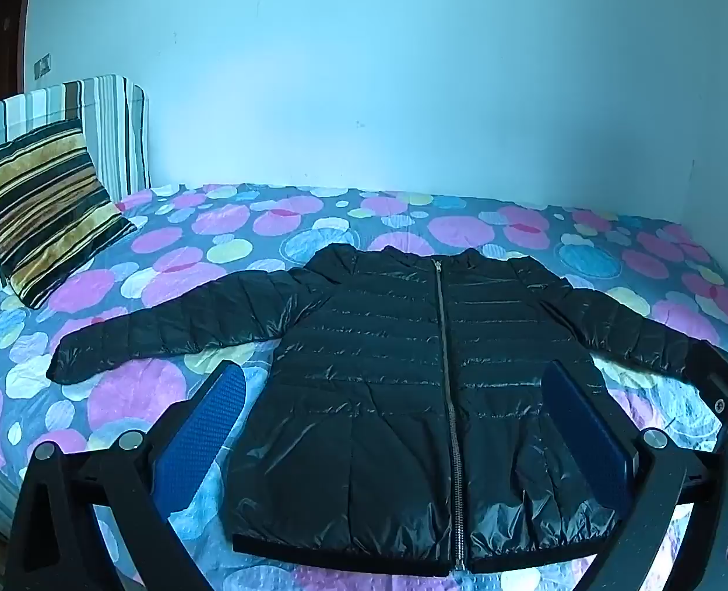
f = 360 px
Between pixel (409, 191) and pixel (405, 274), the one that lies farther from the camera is pixel (409, 191).
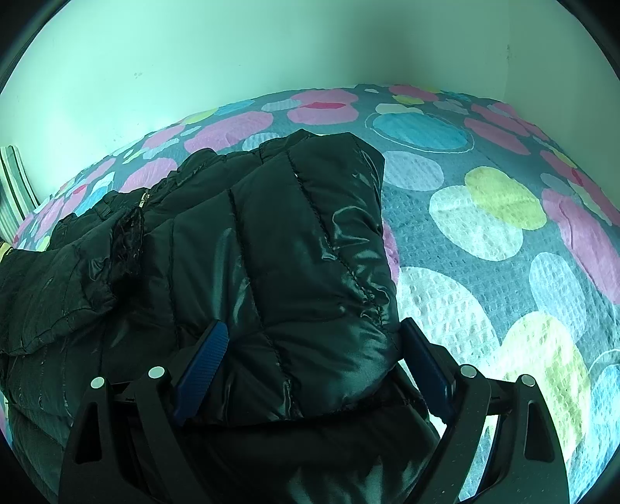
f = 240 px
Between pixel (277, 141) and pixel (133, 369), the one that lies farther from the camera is pixel (277, 141).
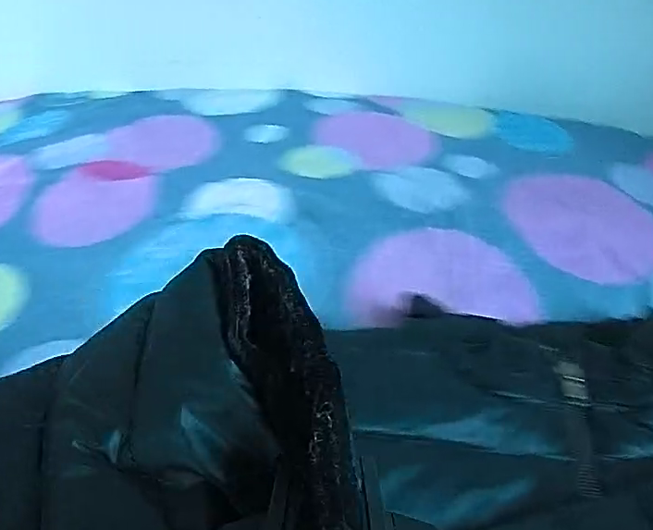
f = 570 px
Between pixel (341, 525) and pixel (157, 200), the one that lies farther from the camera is pixel (157, 200).
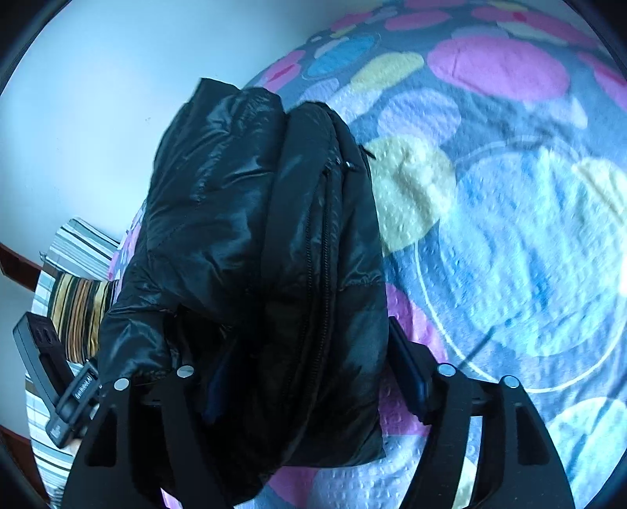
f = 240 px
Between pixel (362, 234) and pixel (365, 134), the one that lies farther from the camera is pixel (365, 134).
